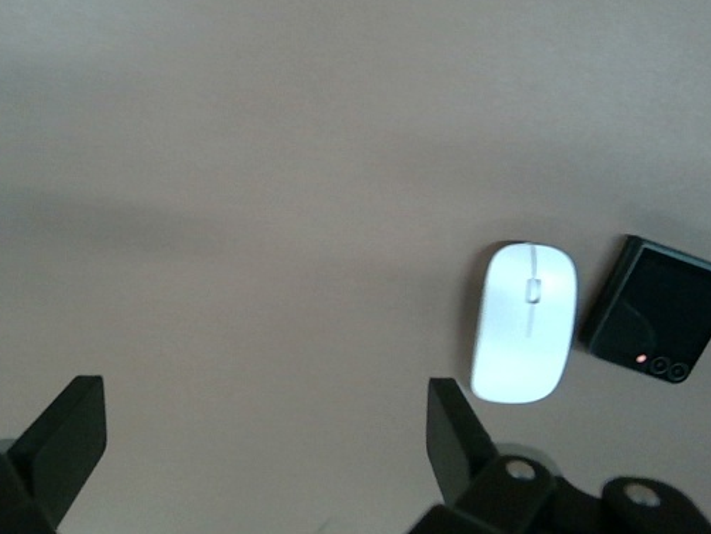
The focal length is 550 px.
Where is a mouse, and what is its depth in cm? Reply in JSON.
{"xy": [527, 315], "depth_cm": 34.0}
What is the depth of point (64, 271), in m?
0.367
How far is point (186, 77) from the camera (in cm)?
33.8
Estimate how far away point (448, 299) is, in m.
0.365
